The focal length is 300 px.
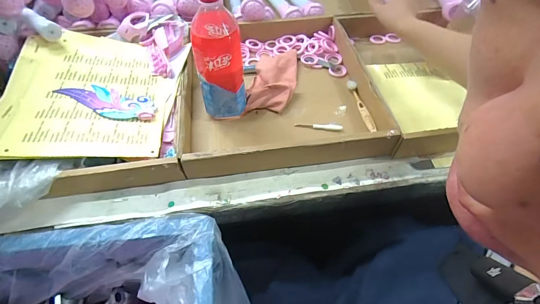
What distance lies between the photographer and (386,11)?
59.0 centimetres

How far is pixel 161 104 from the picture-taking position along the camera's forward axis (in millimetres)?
533

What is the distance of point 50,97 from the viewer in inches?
19.43

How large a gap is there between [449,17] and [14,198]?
0.868 meters

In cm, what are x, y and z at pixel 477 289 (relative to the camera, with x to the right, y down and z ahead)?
(15.1, 10.0, 21.5)

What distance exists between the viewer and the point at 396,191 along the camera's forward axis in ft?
1.579

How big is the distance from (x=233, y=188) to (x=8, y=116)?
0.360 meters

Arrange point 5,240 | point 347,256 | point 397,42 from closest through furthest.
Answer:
point 5,240
point 347,256
point 397,42

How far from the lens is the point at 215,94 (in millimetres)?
500

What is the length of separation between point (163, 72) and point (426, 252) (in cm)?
54.3

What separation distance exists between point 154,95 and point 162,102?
0.025m

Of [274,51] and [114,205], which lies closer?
[114,205]

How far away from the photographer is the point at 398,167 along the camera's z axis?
498mm

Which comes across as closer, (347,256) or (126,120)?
(126,120)

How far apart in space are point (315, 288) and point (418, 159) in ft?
0.910

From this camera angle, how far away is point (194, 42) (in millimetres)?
441

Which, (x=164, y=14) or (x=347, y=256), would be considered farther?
(x=164, y=14)

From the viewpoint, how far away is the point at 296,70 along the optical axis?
0.629 metres

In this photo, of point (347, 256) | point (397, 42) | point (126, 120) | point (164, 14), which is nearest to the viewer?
point (126, 120)

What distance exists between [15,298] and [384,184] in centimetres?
62.7

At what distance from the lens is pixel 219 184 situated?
0.476 meters

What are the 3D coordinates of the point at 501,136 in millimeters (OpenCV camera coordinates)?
(49, -3, 62)

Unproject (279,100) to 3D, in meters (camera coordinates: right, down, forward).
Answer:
(0.017, -0.098, 0.566)
